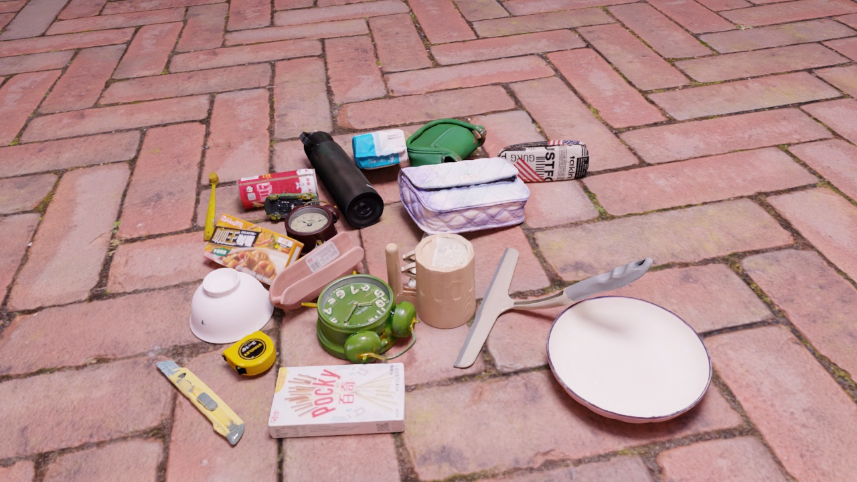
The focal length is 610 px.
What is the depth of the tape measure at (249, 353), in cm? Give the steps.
Endpoints: (232, 367), (274, 342)
Real size ≈ 6.3 cm
Size in the image = √((274 − 232)² + (367 − 342)²) = 49 px
Distance = focal length × real size ÷ size in the image = 610 × 6.3 ÷ 49 = 78.4 cm
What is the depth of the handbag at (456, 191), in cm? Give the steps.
Endpoints: (402, 202), (528, 187)
Real size ≈ 20.5 cm
Size in the image = √((528 − 402)² + (202 − 187)²) = 127 px
Distance = focal length × real size ÷ size in the image = 610 × 20.5 ÷ 127 = 98.5 cm
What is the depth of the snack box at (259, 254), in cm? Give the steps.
Endpoints: (214, 226), (295, 261)
Real size ≈ 13.3 cm
Size in the image = √((295 − 214)² + (261 − 226)²) = 88 px
Distance = focal length × real size ÷ size in the image = 610 × 13.3 ÷ 88 = 92.2 cm
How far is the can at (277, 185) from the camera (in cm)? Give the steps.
Endpoints: (239, 195), (317, 182)
Real size ≈ 13.6 cm
Size in the image = √((317 − 239)² + (195 − 182)²) = 79 px
Distance = focal length × real size ÷ size in the image = 610 × 13.6 ÷ 79 = 105.0 cm
